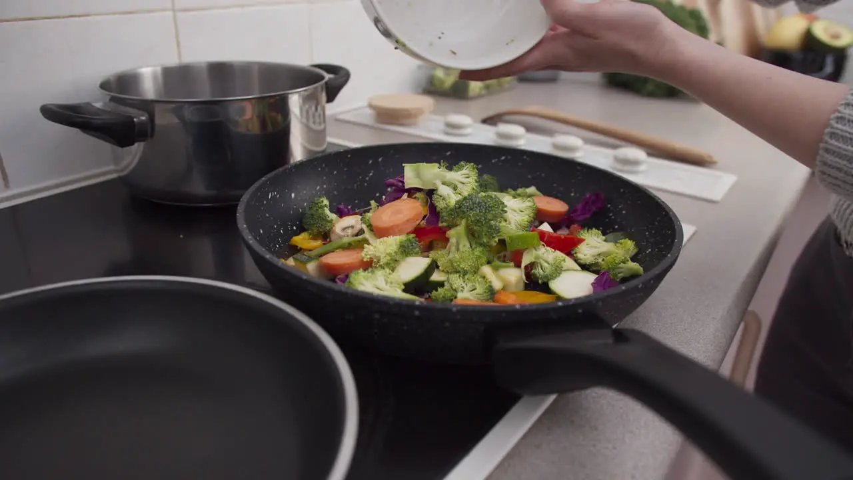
Input: In the real world, how long is the broccoli floret @ (377, 283)?
Options: 4.5 centimetres | 2.7 centimetres | 7.3 centimetres
Output: 4.5 centimetres
Input: What depth would a depth sensor at the camera report for the stainless steel pot @ (207, 125)?
Options: 43.1 centimetres | 61.0 centimetres
Output: 61.0 centimetres
Input: Please tell me the depth of the broccoli floret @ (377, 283) as seen from the camera.
Options: 11.3 centimetres | 22.9 centimetres | 46.6 centimetres | 94.9 centimetres
Output: 46.6 centimetres
